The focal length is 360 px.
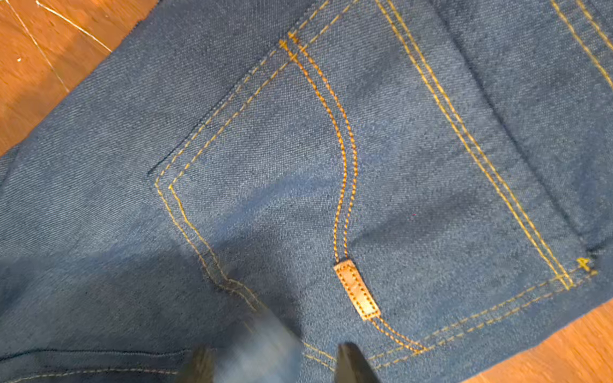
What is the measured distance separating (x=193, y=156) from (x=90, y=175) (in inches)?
1.96

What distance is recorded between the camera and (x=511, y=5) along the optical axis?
131 millimetres

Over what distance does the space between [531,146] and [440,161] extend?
3.3 centimetres

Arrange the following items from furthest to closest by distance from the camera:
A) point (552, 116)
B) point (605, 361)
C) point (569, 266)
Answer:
point (605, 361)
point (569, 266)
point (552, 116)

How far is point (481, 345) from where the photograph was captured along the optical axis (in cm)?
18.3

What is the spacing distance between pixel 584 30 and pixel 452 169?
0.208ft

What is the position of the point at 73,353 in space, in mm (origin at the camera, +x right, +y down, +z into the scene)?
(-149, 96, 226)

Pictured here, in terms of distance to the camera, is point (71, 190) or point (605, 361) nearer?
point (71, 190)

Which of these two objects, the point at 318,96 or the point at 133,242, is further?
the point at 133,242

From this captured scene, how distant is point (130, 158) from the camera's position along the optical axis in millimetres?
156

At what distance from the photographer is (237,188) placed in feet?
0.53

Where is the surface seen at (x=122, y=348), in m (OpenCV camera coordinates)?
(-0.114, 0.089, 0.221)

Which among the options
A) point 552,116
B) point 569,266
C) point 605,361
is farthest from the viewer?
point 605,361

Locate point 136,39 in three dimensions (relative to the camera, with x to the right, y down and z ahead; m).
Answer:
(-0.069, -0.057, 0.136)

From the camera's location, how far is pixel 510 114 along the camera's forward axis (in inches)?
5.69

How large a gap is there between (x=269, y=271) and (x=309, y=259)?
0.071 feet

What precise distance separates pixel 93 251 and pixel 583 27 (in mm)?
229

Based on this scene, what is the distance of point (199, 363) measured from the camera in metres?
0.09

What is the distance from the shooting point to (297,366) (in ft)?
0.65

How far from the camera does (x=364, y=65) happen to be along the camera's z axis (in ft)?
0.46

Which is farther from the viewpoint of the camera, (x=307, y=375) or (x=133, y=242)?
(x=307, y=375)

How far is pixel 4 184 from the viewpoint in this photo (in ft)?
0.51

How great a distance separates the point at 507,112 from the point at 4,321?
0.29 meters
